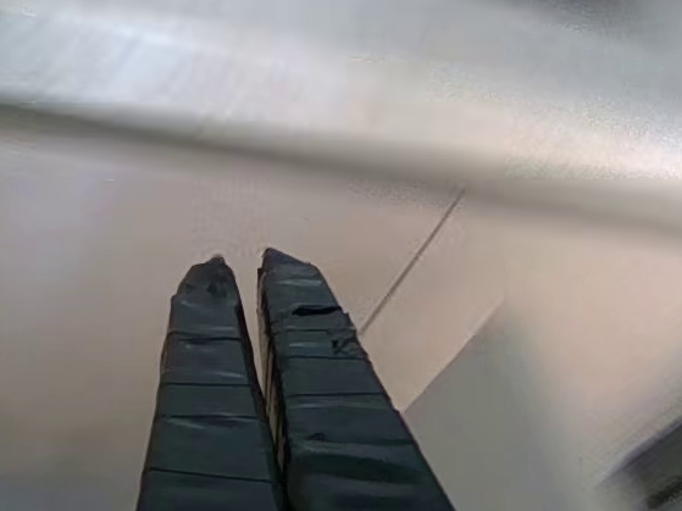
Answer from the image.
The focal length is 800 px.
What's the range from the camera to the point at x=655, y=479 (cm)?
72.5 centimeters.
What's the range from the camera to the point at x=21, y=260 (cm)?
37.4 centimeters.
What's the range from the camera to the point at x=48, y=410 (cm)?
46.6 centimeters.
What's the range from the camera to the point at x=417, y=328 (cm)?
51.3 centimeters.
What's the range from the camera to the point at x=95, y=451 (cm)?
51.4 centimeters.
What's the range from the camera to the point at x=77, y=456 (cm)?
51.4 centimeters.
